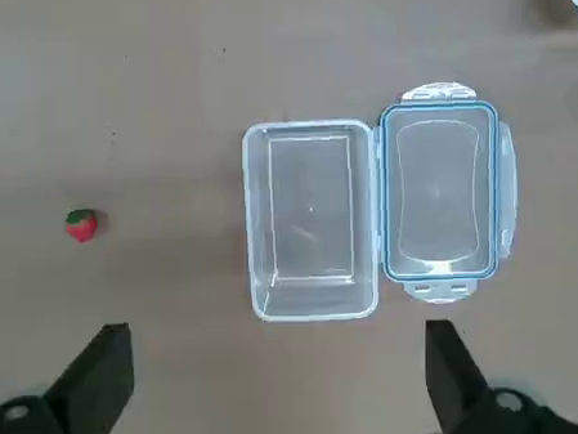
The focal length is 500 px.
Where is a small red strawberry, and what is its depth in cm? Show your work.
Position in the image: (81, 222)
Edges: (81, 209), (81, 242)
Size in the image = 242 - 209 = 33 px
True size ≈ 3.7 cm
Depth = focal length * true size / size in the image = 500 * 3.7 / 33 = 56.1 cm
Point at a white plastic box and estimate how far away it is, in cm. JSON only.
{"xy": [413, 193], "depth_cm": 56.0}
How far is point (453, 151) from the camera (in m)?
0.555
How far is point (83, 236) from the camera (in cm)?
55.0
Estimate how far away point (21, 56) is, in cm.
54.7
